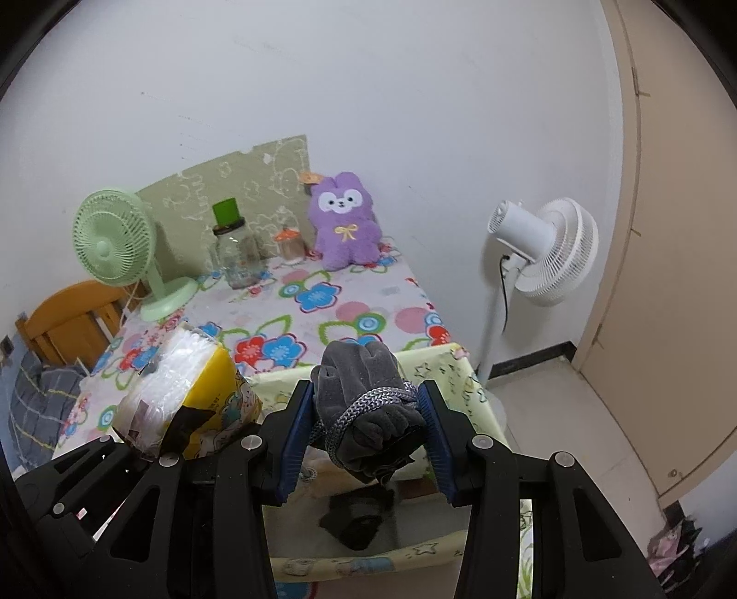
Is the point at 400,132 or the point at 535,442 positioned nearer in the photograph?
the point at 400,132

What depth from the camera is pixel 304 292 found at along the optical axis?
509 mm

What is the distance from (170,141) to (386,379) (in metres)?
0.731

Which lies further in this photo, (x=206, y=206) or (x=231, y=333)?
(x=206, y=206)

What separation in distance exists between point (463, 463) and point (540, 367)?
1.368 meters

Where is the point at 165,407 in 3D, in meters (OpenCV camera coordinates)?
(-0.061, 0.028, 0.068)

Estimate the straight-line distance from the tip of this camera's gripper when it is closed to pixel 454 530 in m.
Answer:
0.150

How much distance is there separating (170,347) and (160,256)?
744mm

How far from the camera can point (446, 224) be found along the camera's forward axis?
70.2cm

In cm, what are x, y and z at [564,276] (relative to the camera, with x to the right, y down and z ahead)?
(42.2, -8.4, 49.4)

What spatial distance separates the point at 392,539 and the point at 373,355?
0.547ft

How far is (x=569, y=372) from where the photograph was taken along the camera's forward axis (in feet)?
3.599

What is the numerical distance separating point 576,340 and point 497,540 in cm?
141.2

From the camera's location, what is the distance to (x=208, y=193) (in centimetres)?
55.7

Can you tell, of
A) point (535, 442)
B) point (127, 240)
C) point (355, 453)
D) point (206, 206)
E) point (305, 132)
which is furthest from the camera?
point (535, 442)

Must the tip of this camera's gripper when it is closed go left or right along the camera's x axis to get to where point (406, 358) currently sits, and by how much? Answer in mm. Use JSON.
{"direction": "right", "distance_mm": 31}

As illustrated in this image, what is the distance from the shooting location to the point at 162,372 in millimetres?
74

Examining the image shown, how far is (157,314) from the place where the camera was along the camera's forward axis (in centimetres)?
51.4

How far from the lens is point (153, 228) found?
0.417 m

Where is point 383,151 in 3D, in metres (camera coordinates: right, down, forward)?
(0.040, -0.379, 0.576)

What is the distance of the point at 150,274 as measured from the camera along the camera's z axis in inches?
20.32

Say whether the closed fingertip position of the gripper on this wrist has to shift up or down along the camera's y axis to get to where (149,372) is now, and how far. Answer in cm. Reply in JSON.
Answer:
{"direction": "up", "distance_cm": 1.8}

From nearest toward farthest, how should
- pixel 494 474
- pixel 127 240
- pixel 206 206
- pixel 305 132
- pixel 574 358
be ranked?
pixel 494 474, pixel 127 240, pixel 305 132, pixel 206 206, pixel 574 358

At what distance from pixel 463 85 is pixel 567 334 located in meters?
1.111

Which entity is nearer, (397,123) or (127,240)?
(127,240)

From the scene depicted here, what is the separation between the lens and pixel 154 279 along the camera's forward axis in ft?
1.728

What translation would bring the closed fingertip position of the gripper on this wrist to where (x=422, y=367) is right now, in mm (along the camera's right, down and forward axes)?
(44, 5, 95)
